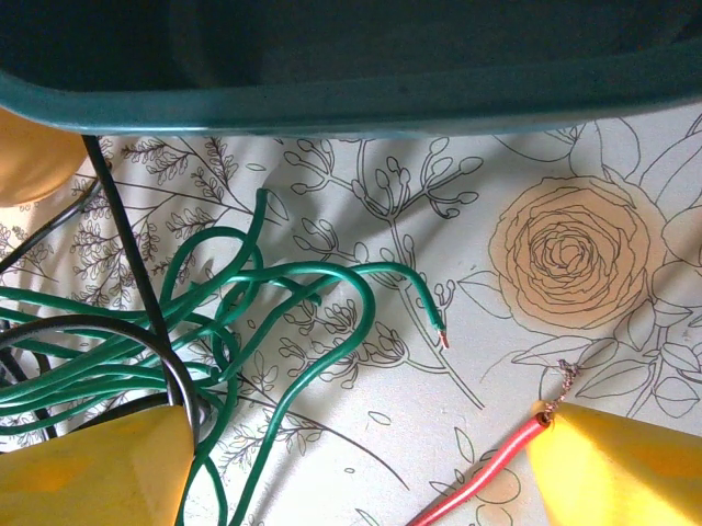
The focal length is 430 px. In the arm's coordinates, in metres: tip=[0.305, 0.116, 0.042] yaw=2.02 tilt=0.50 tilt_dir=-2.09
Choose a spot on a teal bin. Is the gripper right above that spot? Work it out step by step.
Teal bin: pixel (369, 68)
Spot straight below the gripper: (389, 384)
Error right in the image ≈ -0.003 m
Error up in the image ≈ 0.087 m
Image right, in the arm's axes = (cos(yaw), sin(yaw)) = (cos(2.02), sin(2.02)) = (-0.434, 0.901)
Image up, in the arm's axes = (-sin(yaw), cos(yaw)) = (-0.901, -0.434)
Move = error right × image right + error up × image up = -0.003 × (-0.434, 0.901) + 0.087 × (-0.901, -0.434) = (-0.077, -0.040) m
Goal = tip + move = (0.305, 0.116) + (-0.077, -0.040) = (0.228, 0.076) m
Length of the move = √((-0.077)² + (-0.040)²) = 0.087 m
Lined up (within 0.02 m)? 0.087 ≥ 0.02, so no
